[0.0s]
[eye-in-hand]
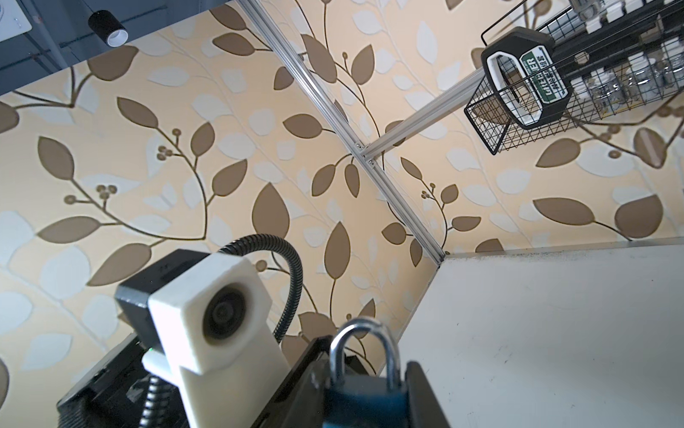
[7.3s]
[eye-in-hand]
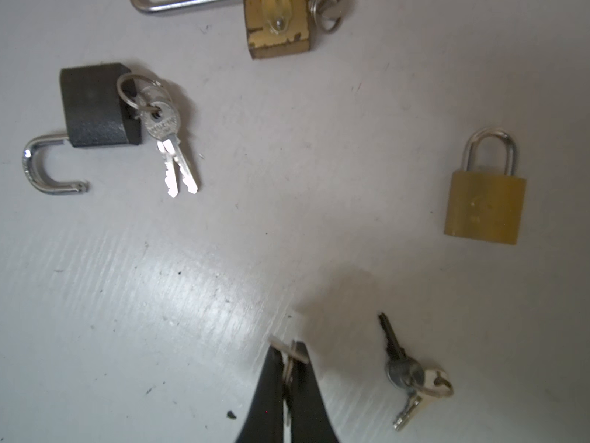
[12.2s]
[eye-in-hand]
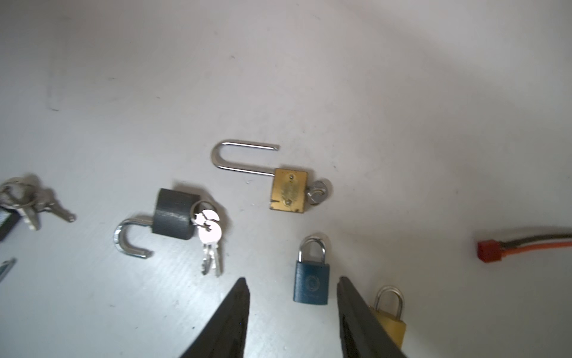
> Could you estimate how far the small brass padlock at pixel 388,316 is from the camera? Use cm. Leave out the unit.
13.8
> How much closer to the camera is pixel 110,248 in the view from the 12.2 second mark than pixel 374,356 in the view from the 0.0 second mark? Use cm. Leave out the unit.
67.7
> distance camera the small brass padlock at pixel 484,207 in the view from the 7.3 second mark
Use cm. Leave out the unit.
9.8
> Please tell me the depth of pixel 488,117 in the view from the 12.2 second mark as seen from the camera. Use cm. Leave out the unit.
16.8
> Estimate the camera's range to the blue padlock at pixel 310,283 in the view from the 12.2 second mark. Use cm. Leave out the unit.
14.0
